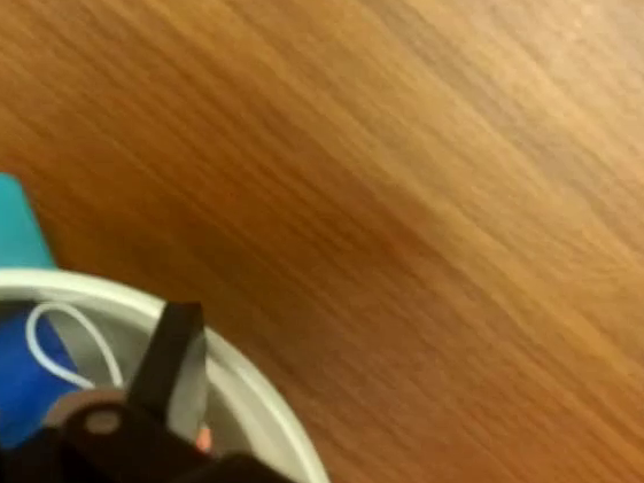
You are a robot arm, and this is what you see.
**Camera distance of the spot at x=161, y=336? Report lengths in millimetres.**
137 millimetres, roughly.

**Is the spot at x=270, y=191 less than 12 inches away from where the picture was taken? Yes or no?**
yes

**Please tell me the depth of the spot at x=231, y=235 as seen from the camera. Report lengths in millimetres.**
Roughly 208 millimetres from the viewpoint.

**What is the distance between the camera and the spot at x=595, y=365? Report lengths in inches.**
It's about 9.1 inches away.

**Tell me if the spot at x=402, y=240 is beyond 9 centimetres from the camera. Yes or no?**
yes

